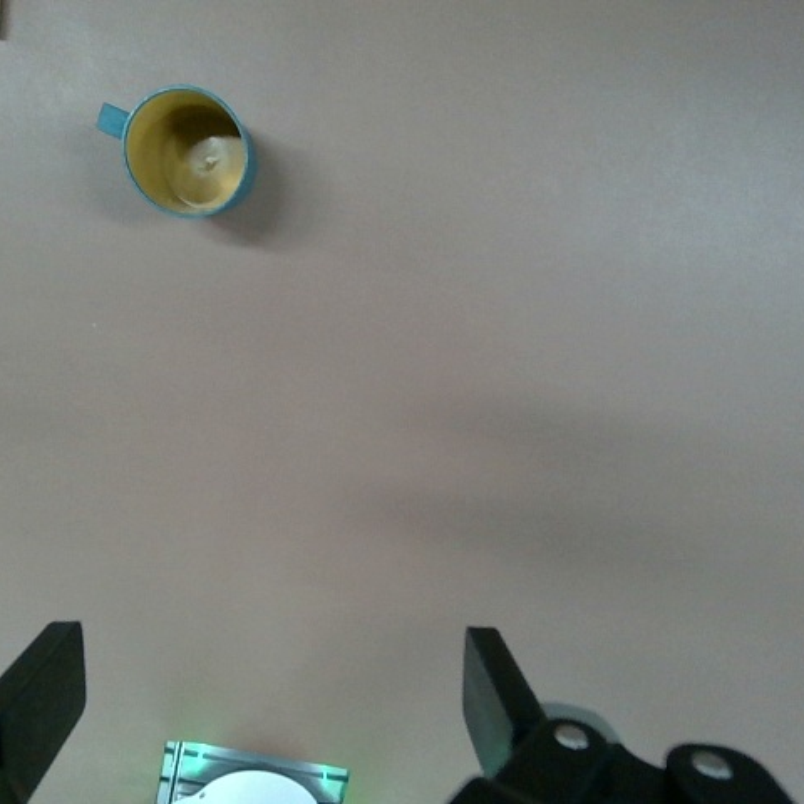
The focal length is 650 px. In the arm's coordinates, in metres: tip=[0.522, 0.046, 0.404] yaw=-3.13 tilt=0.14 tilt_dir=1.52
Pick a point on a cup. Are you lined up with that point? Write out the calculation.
Cup: pixel (186, 143)
Going straight down, the gripper lands at: (308, 354)
Error right in the image ≈ -0.092 m
Error up in the image ≈ 0.169 m
Image right, in the arm's axes = (cos(yaw), sin(yaw)) = (cos(-3.13), sin(-3.13)) = (-1.000, -0.012)
Image up, in the arm's axes = (-sin(yaw), cos(yaw)) = (0.012, -1.000)
Move = error right · image right + error up · image up = -0.092 · (-1.000, -0.012) + 0.169 · (0.012, -1.000) = (0.094, -0.168) m
New position = tip + move = (0.522, 0.046) + (0.094, -0.168) = (0.616, -0.122) m
Distance to move = √(0.094² + (-0.168)²) = 0.193 m
Lined up (within 0.02 m)? 0.193 ≥ 0.02, so no
